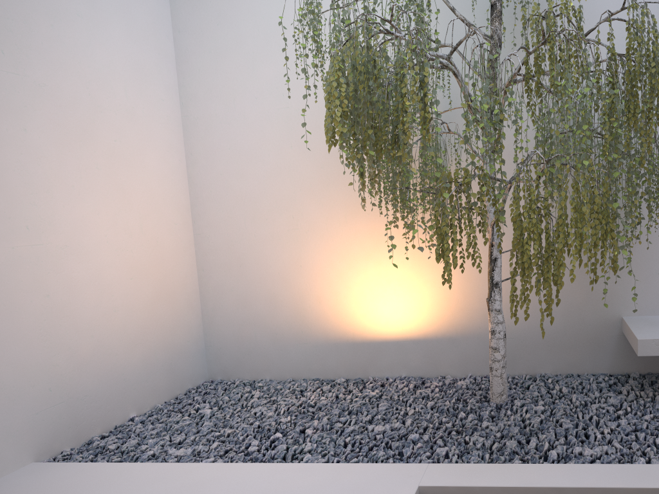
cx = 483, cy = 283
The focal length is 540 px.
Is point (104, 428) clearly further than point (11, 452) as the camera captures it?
Yes

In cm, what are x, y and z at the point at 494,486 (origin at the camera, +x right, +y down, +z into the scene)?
(7, 87, 232)

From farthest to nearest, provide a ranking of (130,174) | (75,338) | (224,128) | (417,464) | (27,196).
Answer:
(224,128) → (130,174) → (75,338) → (27,196) → (417,464)

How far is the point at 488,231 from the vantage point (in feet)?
10.9

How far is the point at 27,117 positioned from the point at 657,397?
386 centimetres

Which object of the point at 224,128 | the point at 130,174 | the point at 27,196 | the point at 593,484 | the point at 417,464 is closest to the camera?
the point at 593,484

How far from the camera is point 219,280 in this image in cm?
416

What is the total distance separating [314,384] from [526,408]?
5.52 feet

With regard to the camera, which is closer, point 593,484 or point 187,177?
point 593,484

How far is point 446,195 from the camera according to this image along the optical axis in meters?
2.44

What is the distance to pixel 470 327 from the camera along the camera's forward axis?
3.98m

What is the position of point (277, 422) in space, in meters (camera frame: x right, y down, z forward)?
(-1.23, 0.85, 3.30)

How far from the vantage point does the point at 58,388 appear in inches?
118

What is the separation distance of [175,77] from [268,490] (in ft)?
10.5

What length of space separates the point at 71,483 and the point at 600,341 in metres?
3.12

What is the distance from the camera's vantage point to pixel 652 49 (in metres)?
2.46

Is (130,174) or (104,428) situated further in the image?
(130,174)

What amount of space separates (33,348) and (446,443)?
2236 millimetres

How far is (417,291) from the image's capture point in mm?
3988

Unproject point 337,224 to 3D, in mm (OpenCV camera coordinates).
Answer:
(-1074, -434, 3995)

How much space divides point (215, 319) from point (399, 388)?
1.61m

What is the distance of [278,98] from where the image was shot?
12.9 ft

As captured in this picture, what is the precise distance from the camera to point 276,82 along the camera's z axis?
391 cm
